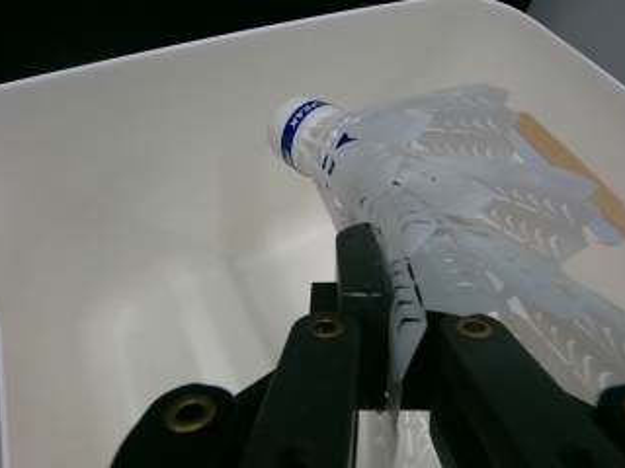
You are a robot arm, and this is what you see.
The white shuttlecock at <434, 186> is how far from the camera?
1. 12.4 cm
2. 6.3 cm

1

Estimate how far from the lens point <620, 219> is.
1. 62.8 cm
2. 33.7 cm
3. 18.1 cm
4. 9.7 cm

3

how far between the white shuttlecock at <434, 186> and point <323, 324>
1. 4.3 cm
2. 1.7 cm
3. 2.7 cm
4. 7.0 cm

4

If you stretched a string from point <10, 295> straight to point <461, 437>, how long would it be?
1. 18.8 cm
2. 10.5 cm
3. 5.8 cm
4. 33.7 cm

1

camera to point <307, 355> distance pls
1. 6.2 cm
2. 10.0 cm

1

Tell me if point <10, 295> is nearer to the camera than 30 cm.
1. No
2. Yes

2

